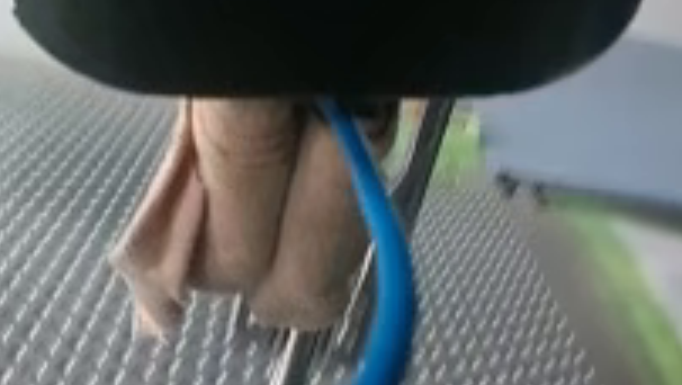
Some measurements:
1. Distance from camera to the point at (676, 113) minus distance to the point at (430, 305): what is it?
21.2 inches.
2. Is the distance from the camera to the point at (150, 369) smaller than the distance from the camera to the point at (649, 295)? Answer yes or no.
Yes.
3. Is the point at (25, 62) farther from the camera than the point at (582, 103)? Answer yes or no.
No.
4. From this vantage point, how far off is the point at (119, 96)?
31.6 inches.
5. What's the 3D distance the point at (676, 113) to the point at (430, 305)?
24.7 inches.
